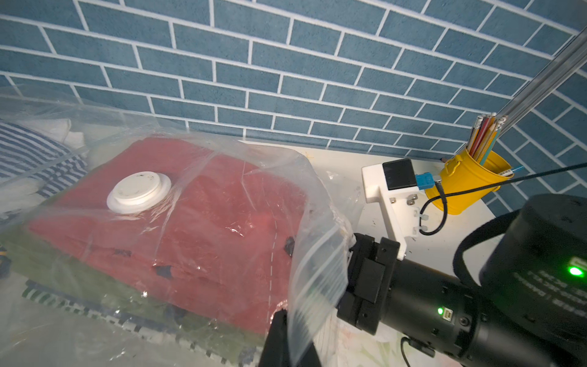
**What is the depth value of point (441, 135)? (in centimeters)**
55.3 cm

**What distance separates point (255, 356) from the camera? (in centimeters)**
18.9 cm

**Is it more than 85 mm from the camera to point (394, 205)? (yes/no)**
Yes

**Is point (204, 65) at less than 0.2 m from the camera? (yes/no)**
No

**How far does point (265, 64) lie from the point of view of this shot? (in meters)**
0.376 m

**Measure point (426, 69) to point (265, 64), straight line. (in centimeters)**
32.6 cm

